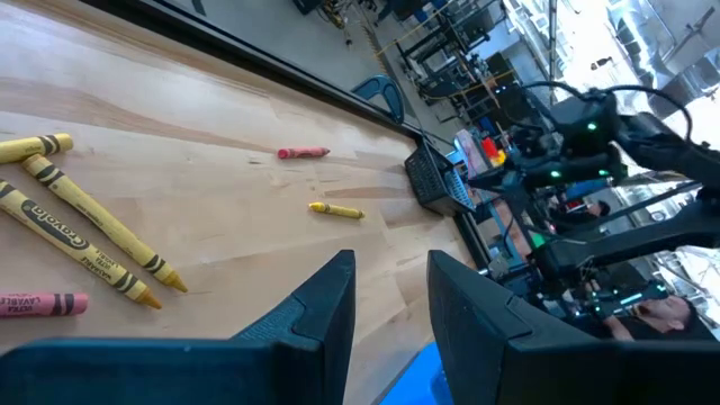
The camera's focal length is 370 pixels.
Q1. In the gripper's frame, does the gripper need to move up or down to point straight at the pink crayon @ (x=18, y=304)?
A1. down

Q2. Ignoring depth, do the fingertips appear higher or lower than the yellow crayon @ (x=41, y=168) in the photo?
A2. lower

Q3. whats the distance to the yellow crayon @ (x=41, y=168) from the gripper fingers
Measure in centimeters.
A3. 17.0cm

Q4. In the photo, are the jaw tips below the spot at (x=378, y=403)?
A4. no

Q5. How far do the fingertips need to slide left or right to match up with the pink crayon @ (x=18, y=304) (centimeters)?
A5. left 14.0cm

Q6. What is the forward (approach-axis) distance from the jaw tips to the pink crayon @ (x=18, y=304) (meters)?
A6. 0.018m

